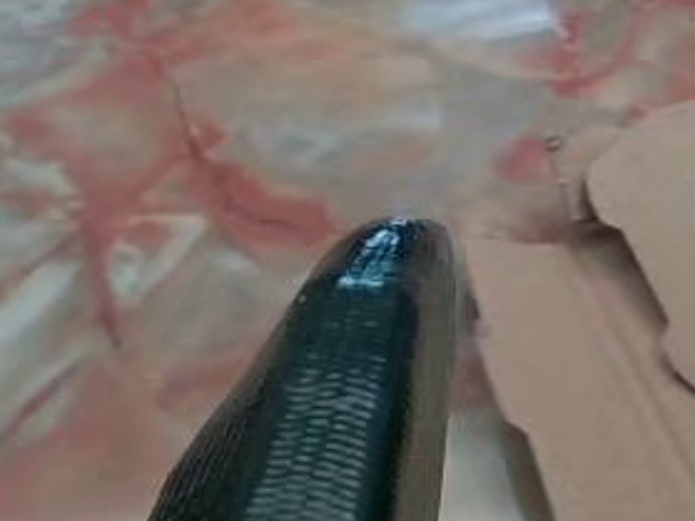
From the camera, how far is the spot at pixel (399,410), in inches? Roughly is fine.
3 inches

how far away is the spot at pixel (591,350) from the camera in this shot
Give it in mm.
222 millimeters

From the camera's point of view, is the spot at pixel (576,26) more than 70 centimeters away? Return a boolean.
false

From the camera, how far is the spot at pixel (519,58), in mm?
357 millimeters

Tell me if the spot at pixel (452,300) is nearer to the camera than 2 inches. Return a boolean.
false

